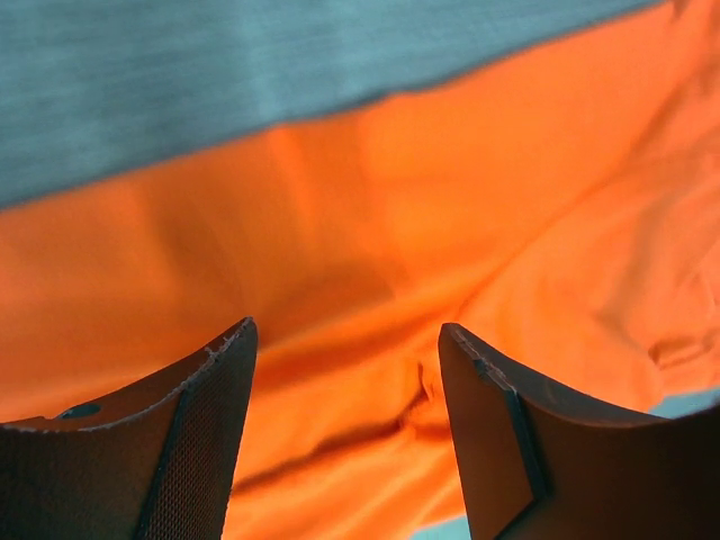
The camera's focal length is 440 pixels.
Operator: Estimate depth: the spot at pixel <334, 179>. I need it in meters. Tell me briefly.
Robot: Roughly 0.163 m from the viewpoint.
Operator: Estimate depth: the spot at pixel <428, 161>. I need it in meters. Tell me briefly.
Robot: Roughly 0.175 m from the viewpoint.
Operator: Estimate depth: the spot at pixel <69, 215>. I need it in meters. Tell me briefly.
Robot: Roughly 0.135 m from the viewpoint.
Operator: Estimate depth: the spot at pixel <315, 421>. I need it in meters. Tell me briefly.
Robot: Roughly 0.194 m from the viewpoint.
